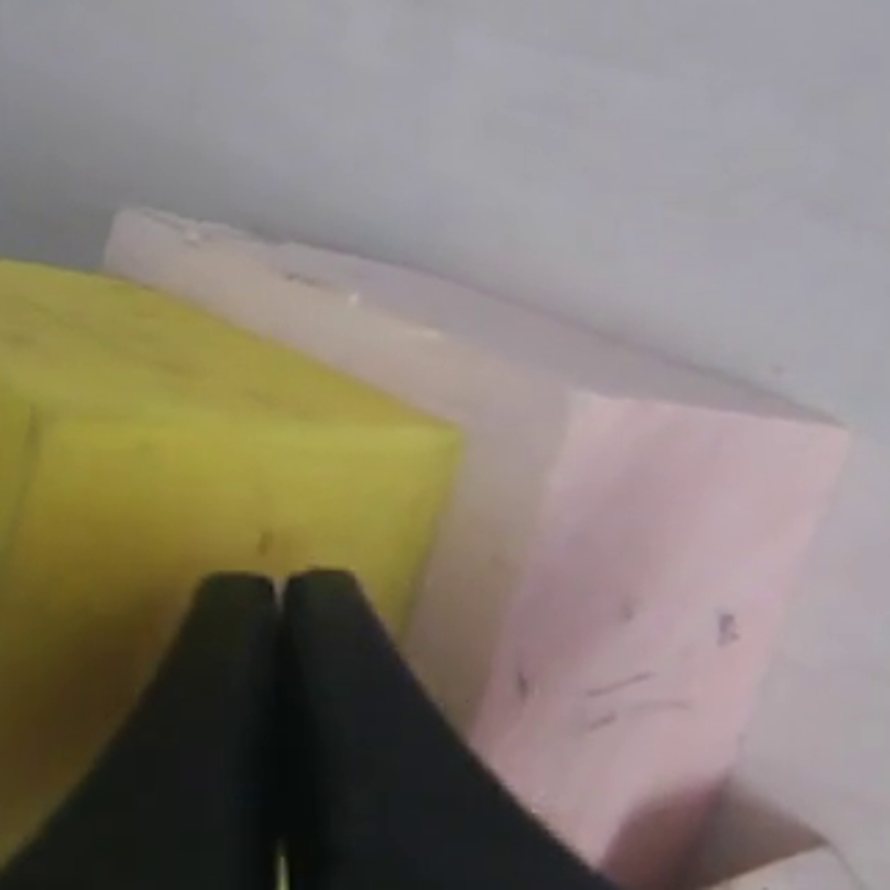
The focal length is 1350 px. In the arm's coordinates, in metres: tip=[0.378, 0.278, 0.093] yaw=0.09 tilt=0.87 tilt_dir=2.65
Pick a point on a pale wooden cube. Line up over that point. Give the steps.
Pale wooden cube: pixel (637, 502)
Where the gripper would land: (537, 629)
Offset right in the image ≈ 0.005 m
Offset up in the image ≈ 0.014 m
Image right, in the arm's axes = (cos(yaw), sin(yaw)) = (cos(0.09), sin(0.09)) = (0.996, 0.090)
Image up, in the arm's axes = (-sin(yaw), cos(yaw)) = (-0.090, 0.996)
Move = offset right × image right + offset up × image up = 0.005 × (0.996, 0.090) + 0.014 × (-0.090, 0.996) = (0.004, 0.014) m
Goal = tip + move = (0.378, 0.278) + (0.004, 0.014) = (0.382, 0.292) m
Length of the move = √(0.004² + 0.014²) = 0.015 m
Lined up before the move (within 0.02 m)? 0.015 < 0.02, so yes
